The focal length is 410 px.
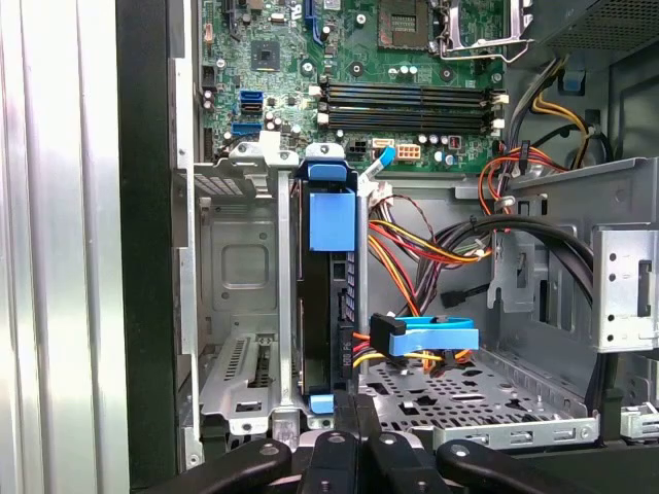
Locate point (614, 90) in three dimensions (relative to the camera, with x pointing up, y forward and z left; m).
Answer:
(0.143, 0.353, -0.250)

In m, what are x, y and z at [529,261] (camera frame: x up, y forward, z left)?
(-0.007, 0.301, -0.149)

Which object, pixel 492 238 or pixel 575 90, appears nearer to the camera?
pixel 492 238

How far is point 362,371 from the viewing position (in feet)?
0.643

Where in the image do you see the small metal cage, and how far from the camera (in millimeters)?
(239, 310), 330 millimeters

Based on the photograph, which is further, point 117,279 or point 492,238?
point 117,279

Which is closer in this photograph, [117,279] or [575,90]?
[117,279]

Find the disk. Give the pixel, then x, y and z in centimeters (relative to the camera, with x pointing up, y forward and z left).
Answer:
(327, 310), at (-2.7, 18.9, 0.1)

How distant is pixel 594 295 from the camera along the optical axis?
0.201 meters

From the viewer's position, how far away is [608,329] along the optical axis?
7.77 inches

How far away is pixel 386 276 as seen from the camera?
0.341 m

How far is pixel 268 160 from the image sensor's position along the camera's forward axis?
178 millimetres

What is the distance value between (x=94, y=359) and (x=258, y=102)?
0.242 m

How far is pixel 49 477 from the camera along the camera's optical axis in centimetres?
32.4

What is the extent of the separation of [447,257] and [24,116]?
0.333 metres

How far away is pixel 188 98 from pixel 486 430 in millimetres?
194

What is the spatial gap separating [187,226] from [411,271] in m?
0.217

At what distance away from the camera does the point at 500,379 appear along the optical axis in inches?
10.77

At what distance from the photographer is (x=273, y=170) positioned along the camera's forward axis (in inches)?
7.22
